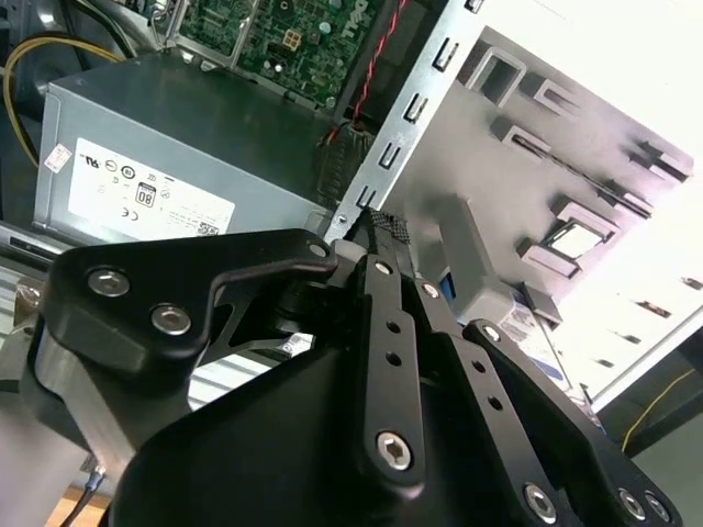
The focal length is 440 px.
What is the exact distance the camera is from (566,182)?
35.9 cm

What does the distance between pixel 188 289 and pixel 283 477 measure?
39 millimetres

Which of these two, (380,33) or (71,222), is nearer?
(380,33)

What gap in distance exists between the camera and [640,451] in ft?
6.05

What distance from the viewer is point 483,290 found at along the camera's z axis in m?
0.25

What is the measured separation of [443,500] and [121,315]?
5.9cm

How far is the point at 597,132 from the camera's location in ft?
1.10

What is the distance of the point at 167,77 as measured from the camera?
0.25 meters

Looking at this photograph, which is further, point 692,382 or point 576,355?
point 692,382

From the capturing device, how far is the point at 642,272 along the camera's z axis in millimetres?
412

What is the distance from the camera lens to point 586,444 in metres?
0.09

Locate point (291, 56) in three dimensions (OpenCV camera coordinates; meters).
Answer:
(-0.041, -0.145, 0.308)

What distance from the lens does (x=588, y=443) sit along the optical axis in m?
0.09

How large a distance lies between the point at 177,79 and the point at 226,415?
0.25 meters

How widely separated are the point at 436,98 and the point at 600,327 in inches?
15.14

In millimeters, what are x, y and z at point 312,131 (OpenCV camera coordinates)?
(-25, -87, 294)

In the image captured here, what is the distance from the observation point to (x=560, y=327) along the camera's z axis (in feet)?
1.48

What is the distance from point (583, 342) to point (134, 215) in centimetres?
44.6

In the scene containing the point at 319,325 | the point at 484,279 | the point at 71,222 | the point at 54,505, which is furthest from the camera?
the point at 54,505

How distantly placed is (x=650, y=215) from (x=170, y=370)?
0.39 meters

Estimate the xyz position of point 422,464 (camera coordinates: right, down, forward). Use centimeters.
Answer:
(1.1, 3.1, 6.5)

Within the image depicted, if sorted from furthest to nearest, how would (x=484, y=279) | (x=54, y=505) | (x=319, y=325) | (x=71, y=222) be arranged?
1. (x=54, y=505)
2. (x=484, y=279)
3. (x=71, y=222)
4. (x=319, y=325)

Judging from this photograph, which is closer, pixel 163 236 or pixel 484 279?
pixel 163 236
